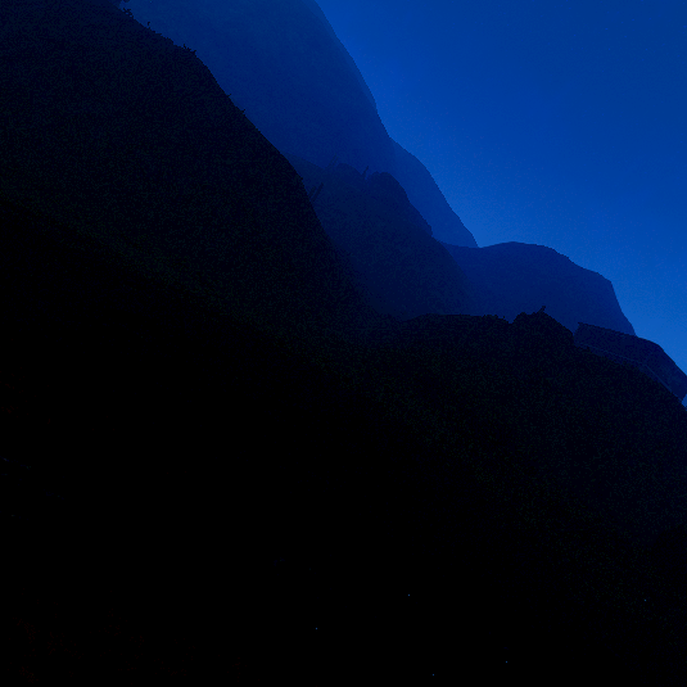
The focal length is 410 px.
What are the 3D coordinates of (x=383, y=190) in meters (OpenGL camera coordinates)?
(6.64, 25.04, -66.49)

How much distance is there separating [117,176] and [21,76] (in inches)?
284

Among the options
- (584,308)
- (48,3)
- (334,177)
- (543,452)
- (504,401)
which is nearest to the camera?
(543,452)

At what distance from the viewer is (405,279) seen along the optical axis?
5723cm

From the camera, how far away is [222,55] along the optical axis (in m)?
80.0

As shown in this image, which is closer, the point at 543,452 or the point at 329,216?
the point at 543,452

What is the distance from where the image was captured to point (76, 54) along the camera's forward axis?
24844 millimetres

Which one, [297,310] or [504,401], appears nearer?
[504,401]

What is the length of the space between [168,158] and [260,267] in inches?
304

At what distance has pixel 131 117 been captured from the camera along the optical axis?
23810mm

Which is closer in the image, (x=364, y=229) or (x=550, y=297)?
(x=364, y=229)

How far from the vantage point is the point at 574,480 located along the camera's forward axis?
18713 mm

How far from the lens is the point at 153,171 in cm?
2304

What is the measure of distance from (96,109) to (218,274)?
11.1m

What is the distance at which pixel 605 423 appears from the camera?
2179 cm

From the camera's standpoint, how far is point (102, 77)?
24.4m

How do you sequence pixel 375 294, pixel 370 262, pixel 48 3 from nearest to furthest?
pixel 48 3
pixel 375 294
pixel 370 262

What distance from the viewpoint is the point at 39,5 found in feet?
91.9

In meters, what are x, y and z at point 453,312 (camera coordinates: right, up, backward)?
(16.70, 4.71, -60.78)

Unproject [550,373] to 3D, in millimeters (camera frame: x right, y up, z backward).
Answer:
(12483, -1744, -24086)

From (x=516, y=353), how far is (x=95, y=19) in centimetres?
3772

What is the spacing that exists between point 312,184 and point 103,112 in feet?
135

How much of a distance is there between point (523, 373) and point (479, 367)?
8.78 feet
